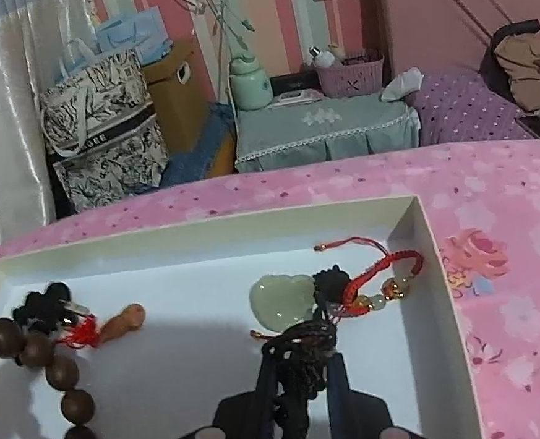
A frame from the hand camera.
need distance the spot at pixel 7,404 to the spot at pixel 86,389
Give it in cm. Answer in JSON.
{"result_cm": 7.0}

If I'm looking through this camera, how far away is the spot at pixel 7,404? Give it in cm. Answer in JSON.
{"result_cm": 19.4}

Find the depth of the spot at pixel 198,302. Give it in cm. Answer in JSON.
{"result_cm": 23.0}

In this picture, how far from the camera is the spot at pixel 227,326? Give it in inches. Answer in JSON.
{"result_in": 8.4}

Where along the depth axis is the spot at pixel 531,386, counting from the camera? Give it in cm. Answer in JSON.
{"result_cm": 14.2}

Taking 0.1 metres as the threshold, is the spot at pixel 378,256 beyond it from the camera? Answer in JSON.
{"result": true}

